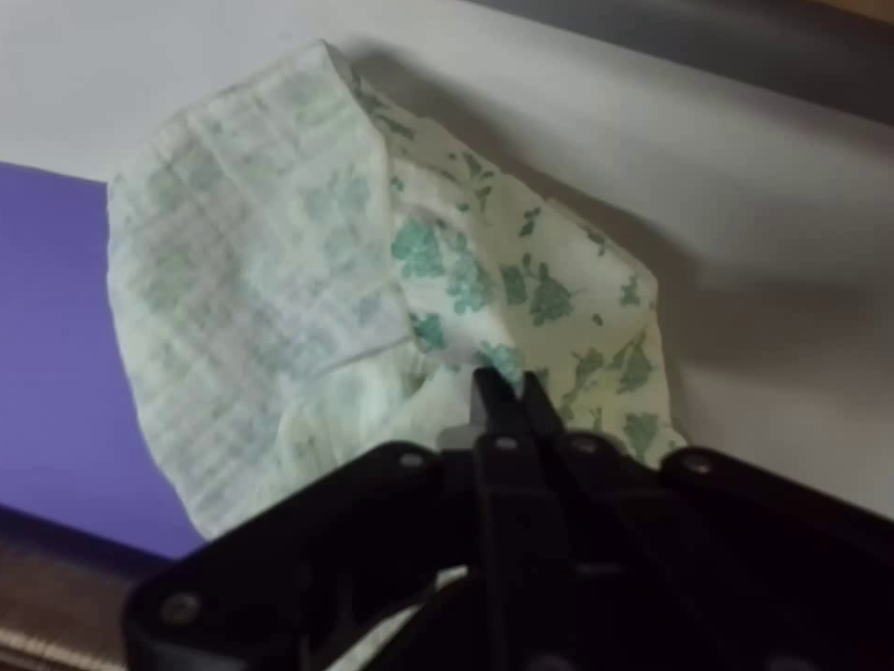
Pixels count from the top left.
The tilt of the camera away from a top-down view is 9 degrees.
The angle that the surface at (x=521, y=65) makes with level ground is 0 degrees.
